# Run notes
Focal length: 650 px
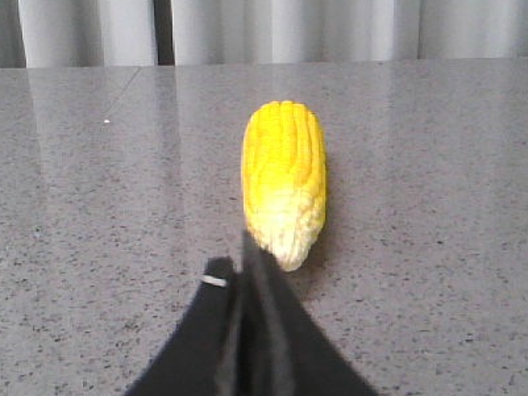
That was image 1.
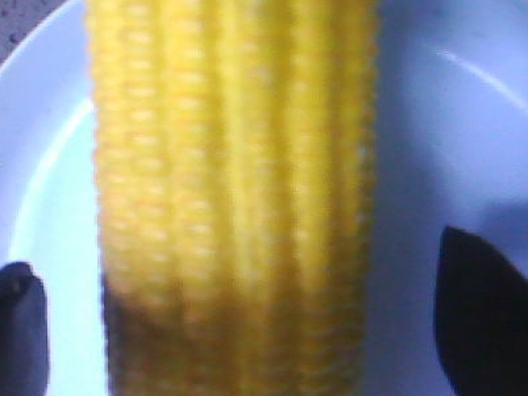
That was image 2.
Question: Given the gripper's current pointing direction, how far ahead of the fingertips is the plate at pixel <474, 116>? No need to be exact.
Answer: Roughly 31 mm

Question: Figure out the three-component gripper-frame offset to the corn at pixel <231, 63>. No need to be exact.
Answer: Left 3 mm, up 45 mm, back 3 mm

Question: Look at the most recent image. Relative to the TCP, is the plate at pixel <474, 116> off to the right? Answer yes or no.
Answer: Yes

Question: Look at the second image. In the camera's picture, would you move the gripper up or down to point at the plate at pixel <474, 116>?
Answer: Up

